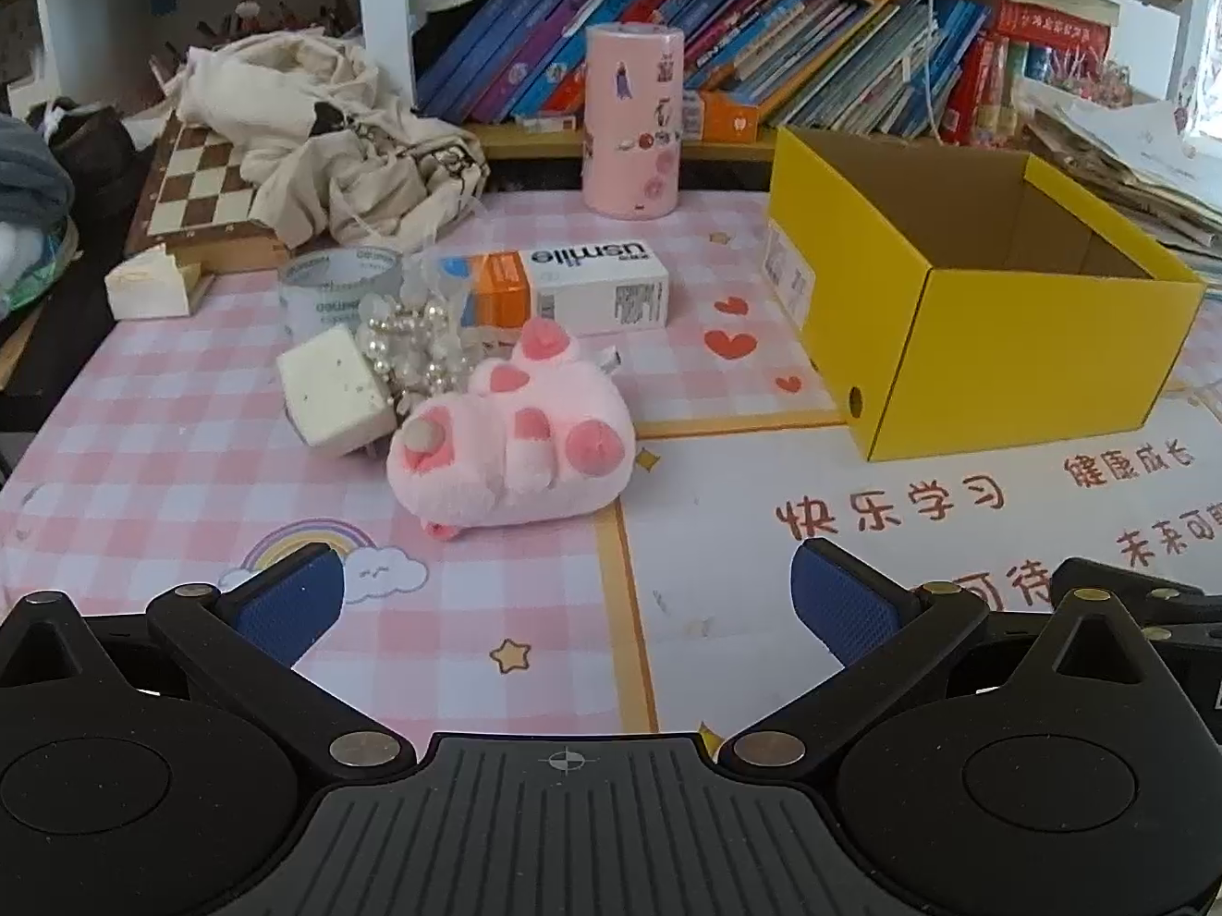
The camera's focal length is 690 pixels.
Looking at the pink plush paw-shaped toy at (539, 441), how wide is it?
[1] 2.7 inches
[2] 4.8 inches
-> 1
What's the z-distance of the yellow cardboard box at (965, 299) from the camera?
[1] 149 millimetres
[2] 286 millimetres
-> 2
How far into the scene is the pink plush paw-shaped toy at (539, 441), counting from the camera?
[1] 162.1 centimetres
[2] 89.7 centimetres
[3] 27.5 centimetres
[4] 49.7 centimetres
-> 3
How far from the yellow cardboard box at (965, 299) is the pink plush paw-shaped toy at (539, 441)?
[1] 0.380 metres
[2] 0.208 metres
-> 2
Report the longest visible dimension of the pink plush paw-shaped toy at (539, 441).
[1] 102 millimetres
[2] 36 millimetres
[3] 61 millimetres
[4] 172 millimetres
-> 1
